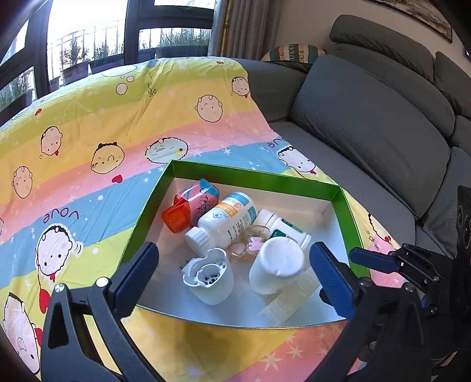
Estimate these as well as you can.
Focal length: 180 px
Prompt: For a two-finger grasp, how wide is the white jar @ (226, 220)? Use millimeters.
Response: About 47 millimeters across.

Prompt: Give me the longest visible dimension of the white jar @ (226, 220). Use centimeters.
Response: It measures roughly 10.1 centimeters.

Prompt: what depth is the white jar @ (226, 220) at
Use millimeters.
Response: 216 millimeters from the camera.

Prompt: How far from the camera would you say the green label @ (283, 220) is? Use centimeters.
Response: 24.1 centimeters, roughly.

